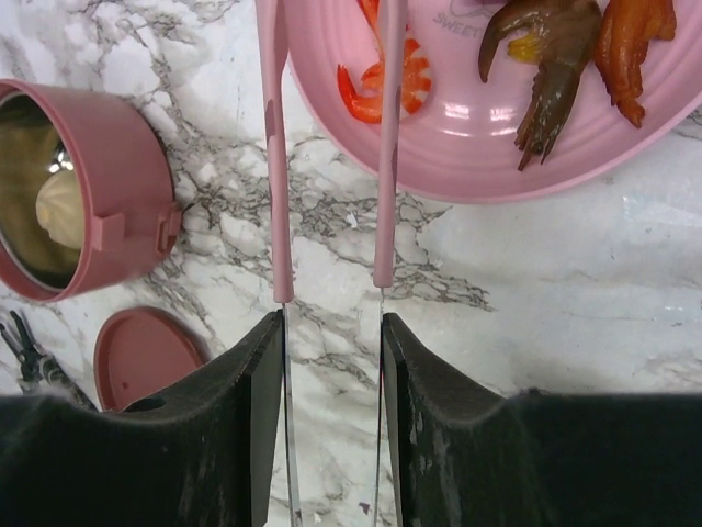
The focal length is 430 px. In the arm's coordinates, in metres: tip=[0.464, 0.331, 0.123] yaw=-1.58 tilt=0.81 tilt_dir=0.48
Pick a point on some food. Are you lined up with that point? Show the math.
Food: pixel (632, 22)
Spot straight below the gripper: (426, 272)
Offset right in the picture ~ 0.086 m
Offset up in the picture ~ 0.105 m
Picture right, in the arm's axes = (cos(yaw), sin(yaw)) = (cos(-1.58), sin(-1.58)) = (-0.009, -1.000)
Picture up, in the arm's axes = (-sin(yaw), cos(yaw)) = (1.000, -0.009)
Move = offset right * picture right + offset up * picture up = 0.086 * (-0.009, -1.000) + 0.105 * (1.000, -0.009) = (0.104, -0.087) m
Goal = tip + move = (0.464, 0.331) + (0.104, -0.087) = (0.568, 0.244) m
Length of the move = sqrt(0.104**2 + (-0.087)**2) = 0.136 m
Lined up (within 0.02 m)? 0.136 >= 0.02, so no
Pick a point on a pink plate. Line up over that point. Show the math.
Pink plate: pixel (459, 154)
Spot straight below the gripper: (426, 272)
Offset right in the picture ~ 0.018 m
Offset up in the picture ~ 0.062 m
Picture right, in the arm's axes = (cos(yaw), sin(yaw)) = (cos(-1.58), sin(-1.58)) = (-0.009, -1.000)
Picture up, in the arm's axes = (-sin(yaw), cos(yaw)) = (1.000, -0.009)
Move = offset right * picture right + offset up * picture up = 0.018 * (-0.009, -1.000) + 0.062 * (1.000, -0.009) = (0.062, -0.019) m
Goal = tip + move = (0.464, 0.331) + (0.062, -0.019) = (0.526, 0.312) m
Length of the move = sqrt(0.062**2 + (-0.019)**2) = 0.065 m
Lined up to begin with (within 0.02 m)? 0.065 >= 0.02, so no
